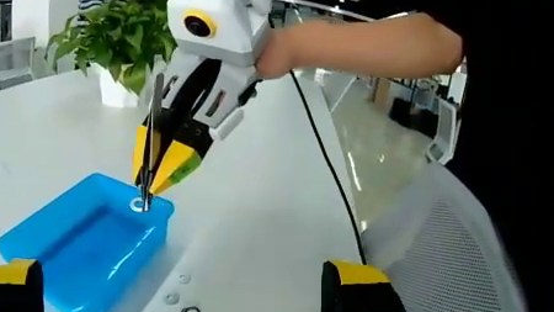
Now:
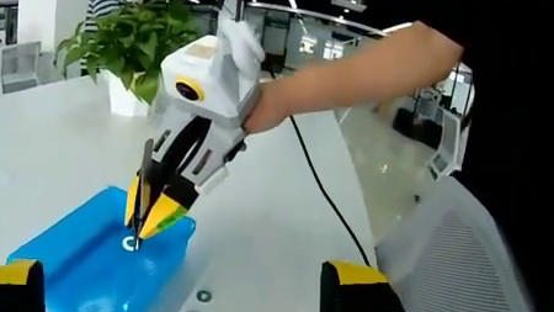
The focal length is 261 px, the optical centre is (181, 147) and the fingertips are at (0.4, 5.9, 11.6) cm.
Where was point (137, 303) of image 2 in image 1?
[116, 283]
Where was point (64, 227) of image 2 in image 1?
[53, 211]
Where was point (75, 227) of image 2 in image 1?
[63, 212]
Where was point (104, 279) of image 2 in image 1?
[88, 260]
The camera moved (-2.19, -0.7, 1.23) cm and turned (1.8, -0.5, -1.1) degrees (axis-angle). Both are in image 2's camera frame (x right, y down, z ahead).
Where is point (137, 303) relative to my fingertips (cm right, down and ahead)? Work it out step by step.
Match in image 1: (116, 283)
Lens distortion: too large to triangulate
Depth by eye ≈ 19.0 cm
Right of the camera ≈ -3.8 cm
Down from the camera ≈ 13.2 cm
Offset = (right, down, depth) − fingertips = (-3.8, 13.2, 19.0) − (0.4, 5.9, 11.6) = (-4.2, 7.3, 7.4) cm
Between the fingers? no
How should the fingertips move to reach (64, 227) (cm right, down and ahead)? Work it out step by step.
Match in image 1: (53, 211)
Lens distortion: too large to triangulate
Depth by eye ≈ 24.9 cm
Right of the camera ≈ -12.5 cm
Down from the camera ≈ 8.5 cm
Offset = (right, down, depth) − fingertips = (-12.5, 8.5, 24.9) − (0.4, 5.9, 11.6) = (-12.9, 2.6, 13.3) cm
Between the fingers? no
